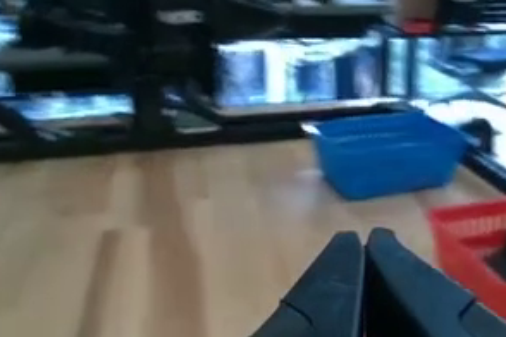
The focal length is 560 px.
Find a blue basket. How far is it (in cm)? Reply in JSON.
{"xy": [386, 155], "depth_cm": 55.9}
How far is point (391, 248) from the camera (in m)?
0.093
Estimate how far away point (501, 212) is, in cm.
44.1
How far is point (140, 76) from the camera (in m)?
0.693
